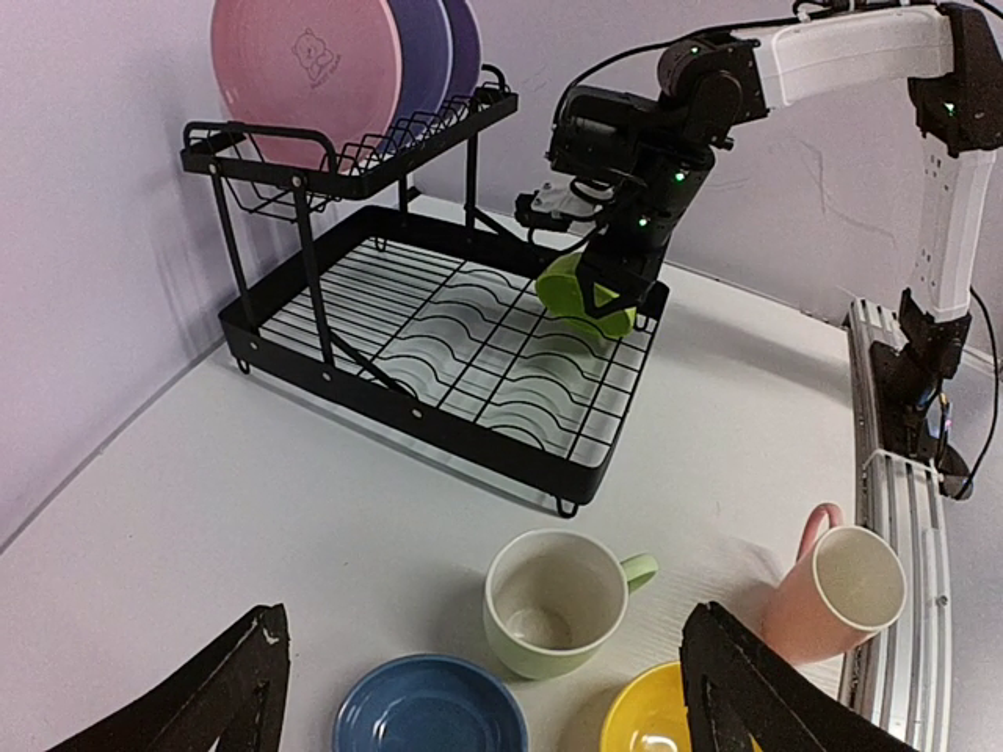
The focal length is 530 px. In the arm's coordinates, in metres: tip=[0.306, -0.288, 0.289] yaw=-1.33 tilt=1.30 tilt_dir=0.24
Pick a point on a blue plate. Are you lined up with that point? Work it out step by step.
Blue plate: at (423, 704)
Where the gripper would land if lowered vertically: below the picture
Error right in the picture: about -0.033 m
Error up in the picture: about 0.047 m
Picture right, in the arm's axes = (cos(yaw), sin(yaw)) = (cos(-1.33), sin(-1.33)) = (0.238, -0.971)
Picture up, in the arm's axes = (-sin(yaw), cos(yaw)) = (0.971, 0.238)
Move = error right * picture right + error up * picture up = -0.033 * (0.238, -0.971) + 0.047 * (0.971, 0.238) = (0.038, 0.043) m
Target = tip + move = (0.306, -0.288) + (0.038, 0.043) = (0.344, -0.245) m
Distance to move = sqrt(0.038^2 + 0.043^2) = 0.057 m
Lined up (within 0.02 m)? 0.057 >= 0.02, so no
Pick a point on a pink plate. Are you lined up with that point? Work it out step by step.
Pink plate: at (304, 63)
Where the gripper would land if lowered vertically: below the picture
Error right in the picture: about -0.146 m
Error up in the picture: about 0.389 m
Picture right, in the arm's axes = (cos(yaw), sin(yaw)) = (cos(-1.33), sin(-1.33)) = (0.238, -0.971)
Picture up, in the arm's axes = (-sin(yaw), cos(yaw)) = (0.971, 0.238)
Move = error right * picture right + error up * picture up = -0.146 * (0.238, -0.971) + 0.389 * (0.971, 0.238) = (0.343, 0.234) m
Target = tip + move = (0.306, -0.288) + (0.343, 0.234) = (0.649, -0.054) m
Distance to move = sqrt(0.343^2 + 0.234^2) = 0.415 m
Lined up (within 0.02 m)? 0.415 >= 0.02, so no
